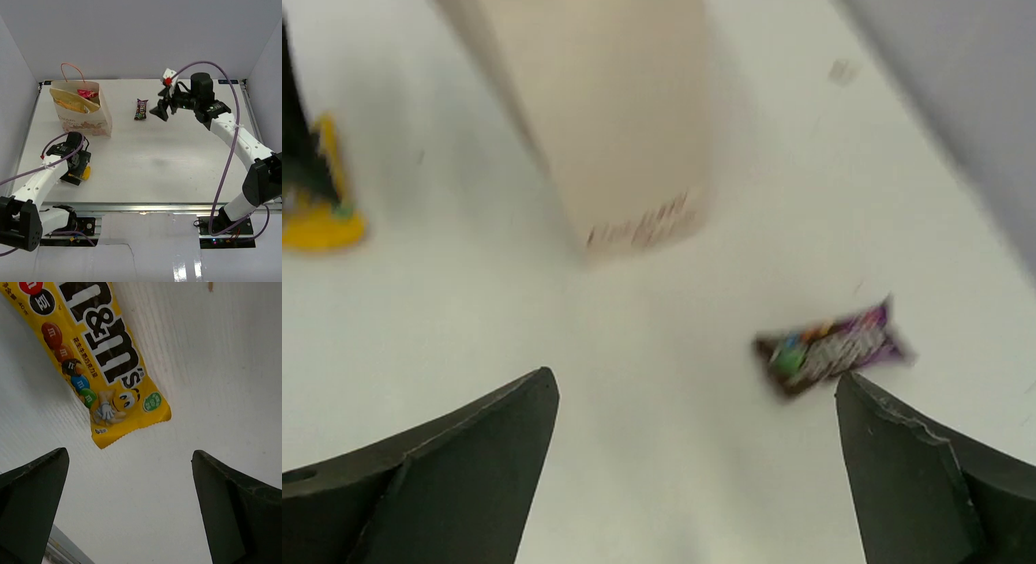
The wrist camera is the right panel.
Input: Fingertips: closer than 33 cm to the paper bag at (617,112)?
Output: Yes.
